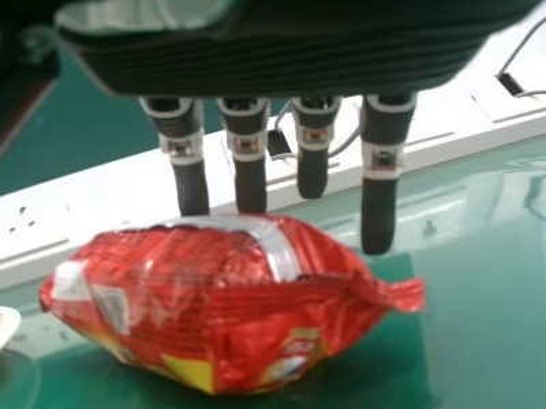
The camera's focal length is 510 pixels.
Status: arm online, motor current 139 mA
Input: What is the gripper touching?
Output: Apparently the red packet
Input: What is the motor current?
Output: The motor current is 139 mA.
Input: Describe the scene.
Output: A robot hand with dark fingers hangs over a shiny red packet on a glossy green surface. Behind it runs a white ledge with sockets and some cables. Part of a white object shows at the left edge.
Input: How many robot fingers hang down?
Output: Four robot fingers hang down.
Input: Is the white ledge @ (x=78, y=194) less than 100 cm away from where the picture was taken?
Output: yes
